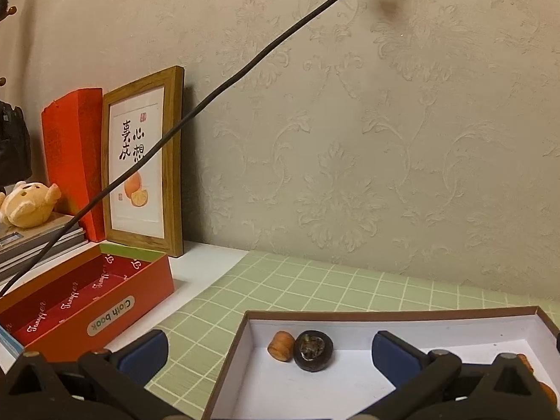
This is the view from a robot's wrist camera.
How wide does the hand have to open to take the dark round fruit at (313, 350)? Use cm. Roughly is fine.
Probably around 4 cm.

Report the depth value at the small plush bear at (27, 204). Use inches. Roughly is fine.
That's 22 in.

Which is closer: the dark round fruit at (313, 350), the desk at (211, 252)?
The dark round fruit is in front.

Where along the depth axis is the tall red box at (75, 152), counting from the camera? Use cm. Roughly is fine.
Roughly 60 cm from the viewpoint.

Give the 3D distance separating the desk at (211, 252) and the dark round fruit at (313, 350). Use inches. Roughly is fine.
They're about 13 in apart.

